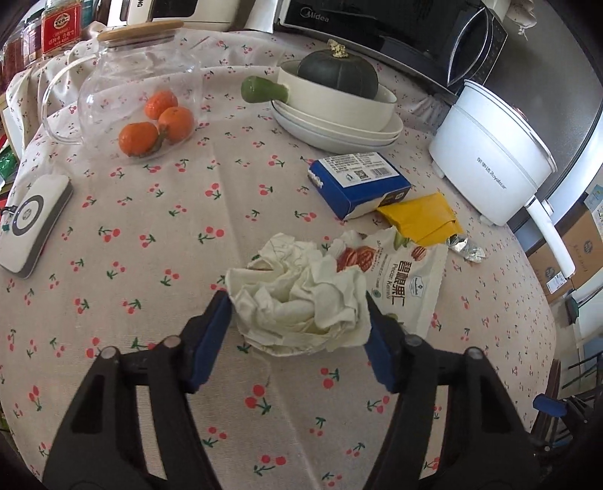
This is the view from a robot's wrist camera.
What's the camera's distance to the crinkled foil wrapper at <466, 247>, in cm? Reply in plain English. Maybe 19.8 centimeters.
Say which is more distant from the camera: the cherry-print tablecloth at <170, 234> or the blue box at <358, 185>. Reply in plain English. Probably the blue box.
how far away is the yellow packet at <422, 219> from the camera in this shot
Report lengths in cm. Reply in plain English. 19.5 centimeters or so.
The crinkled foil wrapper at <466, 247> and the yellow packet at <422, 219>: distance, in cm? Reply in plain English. Straight line: 7.0 centimeters.
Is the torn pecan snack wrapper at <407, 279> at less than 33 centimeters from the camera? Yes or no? yes
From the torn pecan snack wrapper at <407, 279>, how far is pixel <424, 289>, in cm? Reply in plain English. Just about 1.7 centimeters.
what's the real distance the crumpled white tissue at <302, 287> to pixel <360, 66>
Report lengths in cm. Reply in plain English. Roughly 24.7 centimeters.
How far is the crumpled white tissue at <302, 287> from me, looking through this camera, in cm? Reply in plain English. Depth: 10.3 centimeters.
